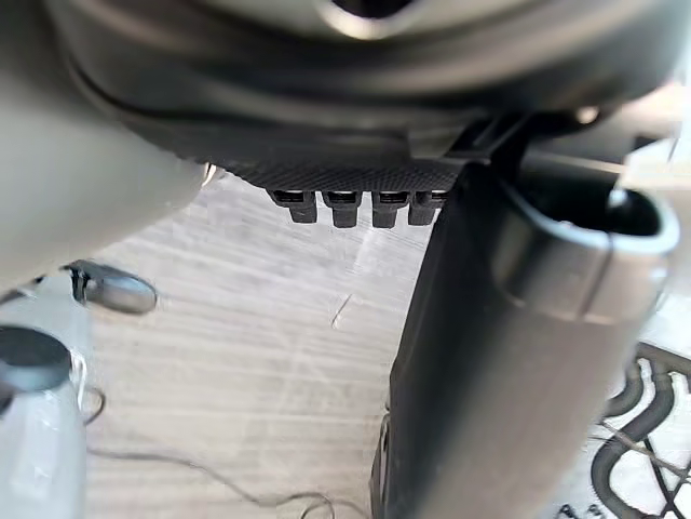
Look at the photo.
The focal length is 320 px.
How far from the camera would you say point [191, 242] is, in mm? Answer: About 586mm
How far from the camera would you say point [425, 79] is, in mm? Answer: About 39mm
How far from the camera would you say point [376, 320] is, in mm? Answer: About 814mm
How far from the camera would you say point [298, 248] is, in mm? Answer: About 675mm
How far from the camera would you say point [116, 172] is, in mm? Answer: About 79mm
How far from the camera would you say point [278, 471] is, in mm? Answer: About 813mm
